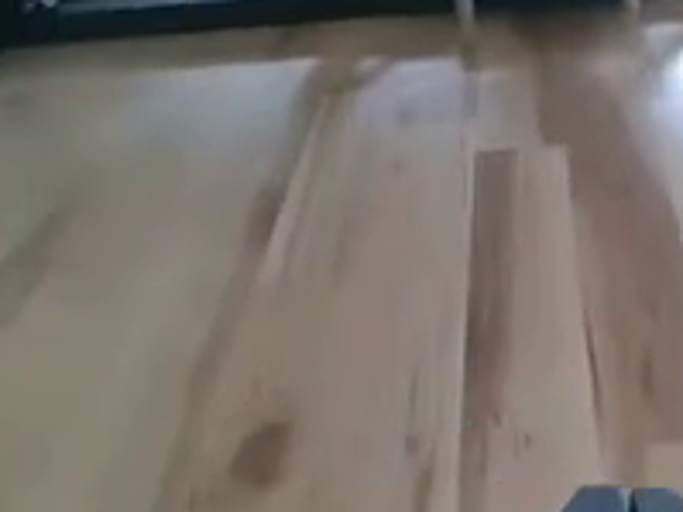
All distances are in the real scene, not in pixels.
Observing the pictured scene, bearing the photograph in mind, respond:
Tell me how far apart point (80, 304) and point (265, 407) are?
117 millimetres

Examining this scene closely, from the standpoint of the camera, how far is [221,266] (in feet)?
1.60

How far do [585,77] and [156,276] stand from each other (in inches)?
10.46

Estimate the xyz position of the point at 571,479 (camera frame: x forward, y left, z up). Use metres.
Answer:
(0.334, -0.071, -0.069)

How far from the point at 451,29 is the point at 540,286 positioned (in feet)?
1.03

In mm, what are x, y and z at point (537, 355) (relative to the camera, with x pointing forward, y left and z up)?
(394, -71, -36)

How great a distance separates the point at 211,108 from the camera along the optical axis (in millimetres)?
649

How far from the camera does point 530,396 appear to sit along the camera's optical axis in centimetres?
37.3

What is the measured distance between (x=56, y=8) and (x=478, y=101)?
0.32 m

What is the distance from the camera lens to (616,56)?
2.081ft

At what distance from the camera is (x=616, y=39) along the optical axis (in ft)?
2.15

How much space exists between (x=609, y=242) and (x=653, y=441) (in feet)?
0.43

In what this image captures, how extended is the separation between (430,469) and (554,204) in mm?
178

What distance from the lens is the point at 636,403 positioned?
1.178ft

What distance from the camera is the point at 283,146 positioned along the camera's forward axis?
0.59 m

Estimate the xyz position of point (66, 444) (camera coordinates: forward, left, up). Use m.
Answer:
(0.395, 0.090, -0.064)

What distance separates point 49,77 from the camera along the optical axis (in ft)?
2.40

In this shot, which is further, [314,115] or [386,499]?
[314,115]

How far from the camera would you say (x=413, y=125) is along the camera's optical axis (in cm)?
58.6
